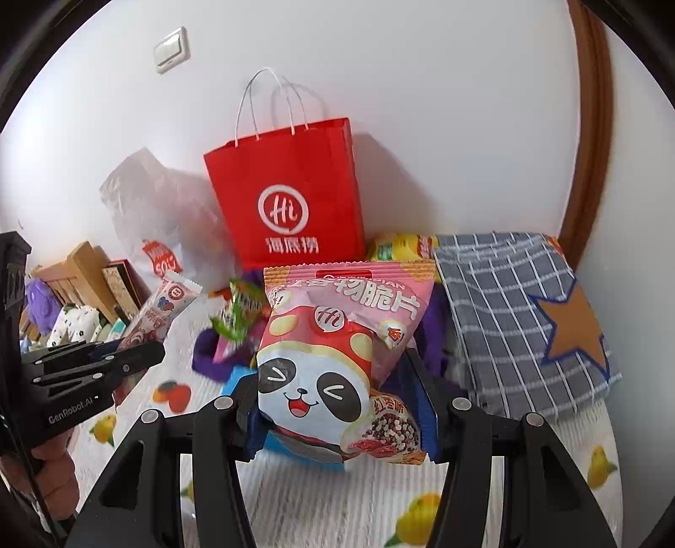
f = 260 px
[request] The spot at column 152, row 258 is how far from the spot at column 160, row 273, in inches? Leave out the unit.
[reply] 1.5
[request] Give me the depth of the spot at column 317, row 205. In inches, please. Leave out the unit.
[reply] 14.4
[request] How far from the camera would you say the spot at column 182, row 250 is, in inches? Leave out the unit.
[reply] 15.7
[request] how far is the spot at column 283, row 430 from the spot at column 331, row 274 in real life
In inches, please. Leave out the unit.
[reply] 2.7
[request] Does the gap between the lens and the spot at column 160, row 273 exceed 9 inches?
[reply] yes
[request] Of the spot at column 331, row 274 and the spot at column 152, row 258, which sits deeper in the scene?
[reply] spot at column 152, row 258
